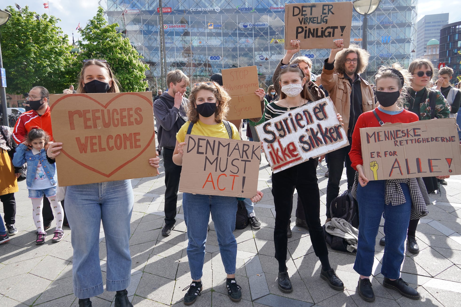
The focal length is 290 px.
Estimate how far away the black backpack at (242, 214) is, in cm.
384.8
